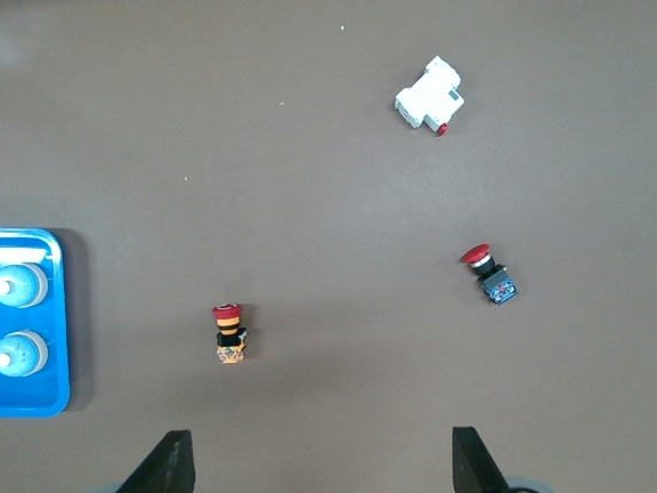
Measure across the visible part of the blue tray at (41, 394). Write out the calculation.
Actual size: about 26.3 cm
Opposite edges: (26, 228), (26, 417)
Apparent size = 417 - 228 = 189 px
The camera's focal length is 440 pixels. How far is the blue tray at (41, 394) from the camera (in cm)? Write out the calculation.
Depth = focal length * actual size / apparent size = 440 * 26.3 / 189 = 61.2 cm
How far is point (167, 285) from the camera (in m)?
0.62
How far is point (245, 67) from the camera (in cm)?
59.1
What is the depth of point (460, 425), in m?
0.63
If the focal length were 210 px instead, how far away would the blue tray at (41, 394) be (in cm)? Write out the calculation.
Depth = focal length * actual size / apparent size = 210 * 26.3 / 189 = 29.2 cm
